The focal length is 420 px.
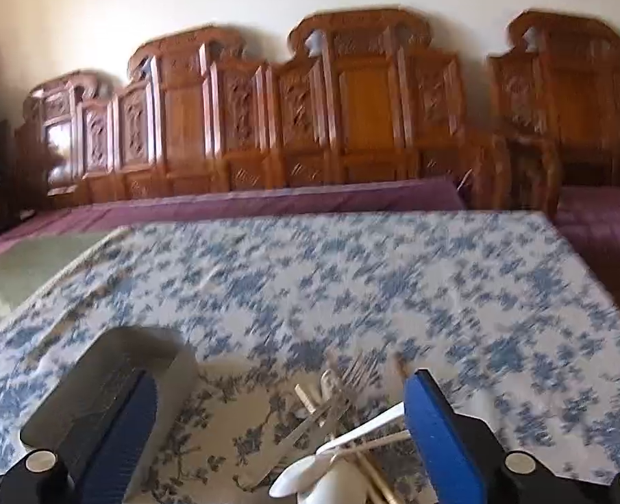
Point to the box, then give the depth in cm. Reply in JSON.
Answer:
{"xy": [153, 356], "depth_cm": 47.8}

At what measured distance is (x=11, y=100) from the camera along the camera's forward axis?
175.6 centimetres

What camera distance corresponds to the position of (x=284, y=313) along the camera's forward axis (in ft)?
1.86

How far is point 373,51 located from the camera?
4.546ft

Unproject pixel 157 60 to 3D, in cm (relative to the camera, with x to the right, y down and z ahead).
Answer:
(-61.5, -80.0, 154.1)

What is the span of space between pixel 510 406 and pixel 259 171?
1328mm

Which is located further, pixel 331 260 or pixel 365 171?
pixel 365 171

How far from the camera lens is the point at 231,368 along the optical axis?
469 millimetres

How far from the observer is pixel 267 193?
1499 mm

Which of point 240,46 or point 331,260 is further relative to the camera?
point 240,46

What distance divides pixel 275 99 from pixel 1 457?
1.42m

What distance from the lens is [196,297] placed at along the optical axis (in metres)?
0.63

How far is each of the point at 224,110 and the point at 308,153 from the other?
0.38 meters

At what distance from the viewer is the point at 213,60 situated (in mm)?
1501

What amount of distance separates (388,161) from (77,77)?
4.717 feet

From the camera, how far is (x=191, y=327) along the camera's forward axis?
0.56 metres

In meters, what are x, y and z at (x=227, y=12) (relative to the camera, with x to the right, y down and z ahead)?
(-0.308, -0.952, 1.459)
